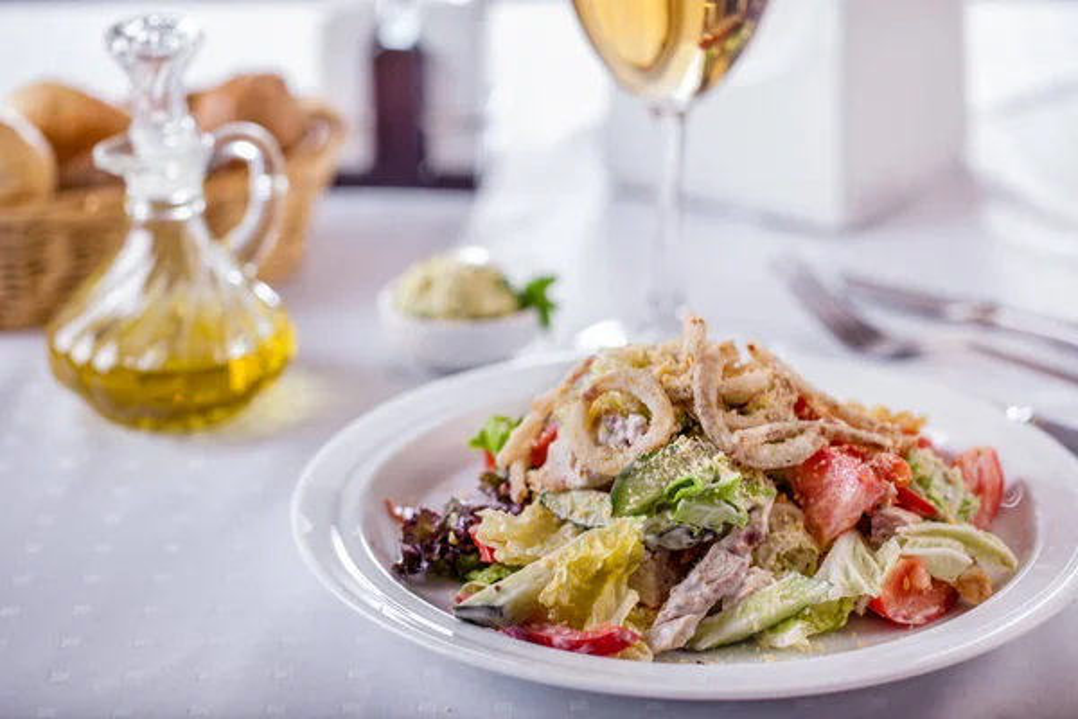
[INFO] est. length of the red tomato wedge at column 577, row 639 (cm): 4.6
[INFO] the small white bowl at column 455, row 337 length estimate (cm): 7.1
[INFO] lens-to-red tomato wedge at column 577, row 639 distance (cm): 72.0
